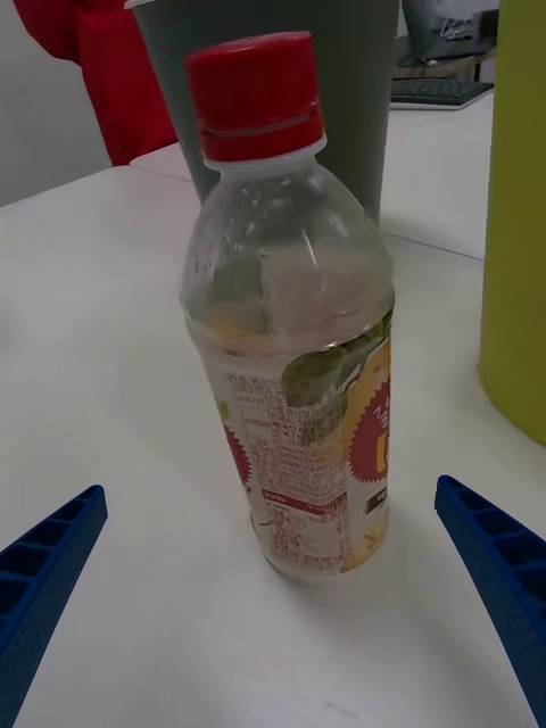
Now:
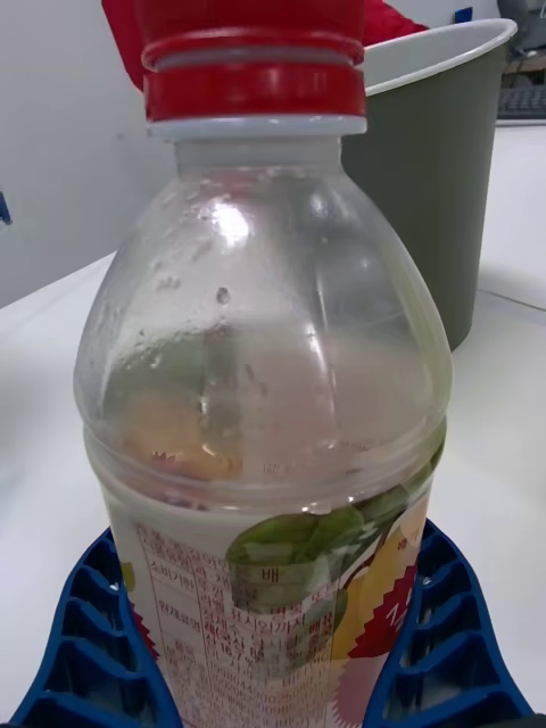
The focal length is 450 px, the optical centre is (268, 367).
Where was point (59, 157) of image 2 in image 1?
out of view
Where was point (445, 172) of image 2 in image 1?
[348, 80]
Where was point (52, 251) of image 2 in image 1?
out of view
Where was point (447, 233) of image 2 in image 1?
[350, 149]
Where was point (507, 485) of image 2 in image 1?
[403, 381]
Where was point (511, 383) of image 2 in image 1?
[408, 304]
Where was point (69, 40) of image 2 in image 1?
out of view
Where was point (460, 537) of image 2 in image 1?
hidden
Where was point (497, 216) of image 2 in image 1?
[399, 177]
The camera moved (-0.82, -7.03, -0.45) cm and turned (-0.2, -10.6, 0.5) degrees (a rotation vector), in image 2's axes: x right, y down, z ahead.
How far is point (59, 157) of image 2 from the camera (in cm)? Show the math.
In image 1: out of view, so can't triangulate
Estimated depth ~ 119.4 cm
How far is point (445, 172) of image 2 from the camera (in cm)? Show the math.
In image 1: (348, 80)
Lens distortion: too large to triangulate
Estimated depth ~ 29.0 cm
